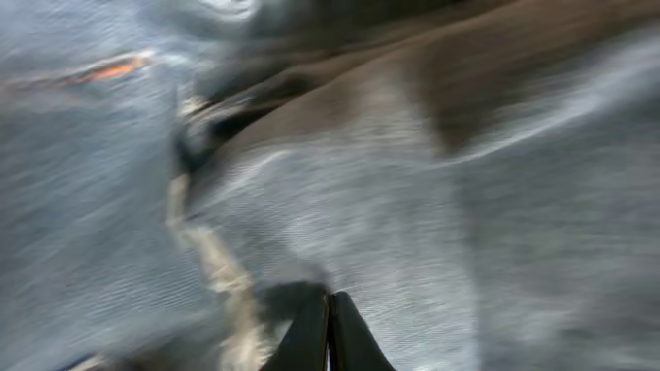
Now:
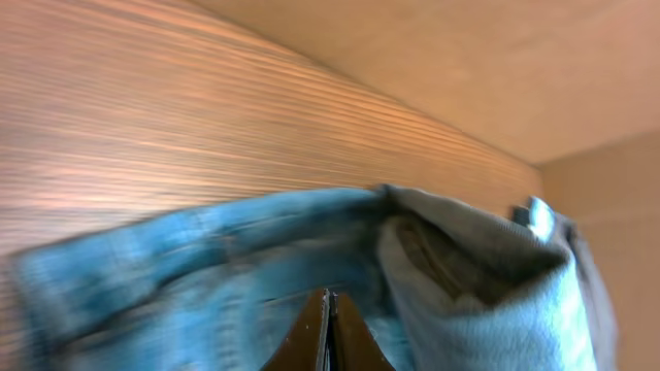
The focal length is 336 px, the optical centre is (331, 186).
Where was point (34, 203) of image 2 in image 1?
out of view
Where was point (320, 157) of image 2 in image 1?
out of view
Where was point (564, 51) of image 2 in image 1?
out of view
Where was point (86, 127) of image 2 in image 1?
out of view
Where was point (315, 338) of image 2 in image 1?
on the gripper
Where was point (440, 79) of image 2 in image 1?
out of view
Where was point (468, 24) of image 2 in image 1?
out of view
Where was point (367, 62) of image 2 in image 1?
out of view
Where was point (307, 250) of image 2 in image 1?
out of view
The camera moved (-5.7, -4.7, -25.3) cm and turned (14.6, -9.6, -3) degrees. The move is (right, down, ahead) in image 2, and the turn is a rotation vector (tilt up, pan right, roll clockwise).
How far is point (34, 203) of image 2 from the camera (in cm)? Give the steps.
Same point in image 1: out of view, so can't triangulate
Depth ~ 17.2 cm
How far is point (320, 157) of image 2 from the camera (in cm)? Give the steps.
Same point in image 1: out of view, so can't triangulate
Depth ~ 32.7 cm
